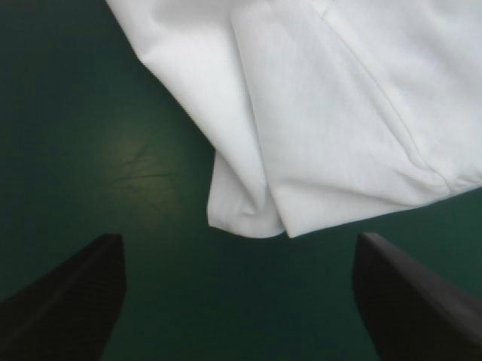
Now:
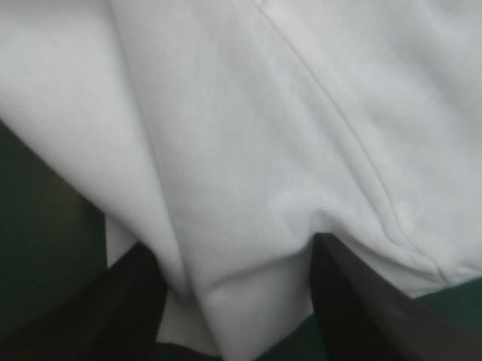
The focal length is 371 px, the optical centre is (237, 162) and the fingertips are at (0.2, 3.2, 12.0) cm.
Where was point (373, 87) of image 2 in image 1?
[396, 62]
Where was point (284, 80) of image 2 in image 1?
[337, 60]
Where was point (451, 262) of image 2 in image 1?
[453, 176]
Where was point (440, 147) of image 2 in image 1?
[444, 100]
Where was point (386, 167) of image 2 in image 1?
[407, 114]
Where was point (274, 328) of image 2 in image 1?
[321, 217]
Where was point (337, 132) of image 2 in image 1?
[371, 92]
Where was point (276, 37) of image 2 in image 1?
[331, 32]
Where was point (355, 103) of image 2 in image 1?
[384, 72]
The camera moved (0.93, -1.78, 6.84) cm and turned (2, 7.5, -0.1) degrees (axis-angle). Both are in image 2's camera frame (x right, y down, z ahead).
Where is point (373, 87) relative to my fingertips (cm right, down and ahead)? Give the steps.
Same point in image 1: (396, 62)
Lens distortion: small
Without the rotation = (396, 62) rotated by (-2, -7.5, 0.1) degrees = (340, 80)
Disparity in x = 340 - 373 = -33 px
Pixels from centre = 340 - 237 = 103 px
Depth = (focal length * move right - pixels from centre * move ahead) / disparity = (371 * 0.93 - 103 * 6.84) / (-33) = (345.03 - 704.52) / (-33) = -359.49 / (-33) = 10.9 cm
Right of the camera = (x - centre x) * depth / focal length = (373 - 237) * 10.9 / 371 = 4.0 cm
Down from the camera = (y - centre y) * depth / focal length = (87 - 162) * 10.9 / 371 = -2.2 cm
From the fingertips = (right, down, depth) - fingertips = (4.0, -2.2, 10.9) - (0.2, 3.2, 12.0) = (3.8, -5.4, -1.1) cm
Between the fingers? no
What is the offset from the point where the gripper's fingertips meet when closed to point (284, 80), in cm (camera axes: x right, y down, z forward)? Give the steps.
Same point in image 1: (337, 60)
Lens distortion: small
Without the rotation = (337, 60) rotated by (-2, -7.5, 0.1) degrees = (286, 76)
Disparity in y = 76 - 80 = -4 px, too small to triangulate
Estimated depth ≈ 10.8 cm
Right of the camera = (x - centre x) * depth / focal length = (284 - 237) * 10.8 / 371 = 1.4 cm
Down from the camera = (y - centre y) * depth / focal length = (80 - 162) * 10.8 / 371 = -2.4 cm
From the fingertips = (right, down, depth) - fingertips = (1.4, -2.4, 10.8) - (0.2, 3.2, 12.0) = (1.2, -5.6, -1.2) cm
Between the fingers? no
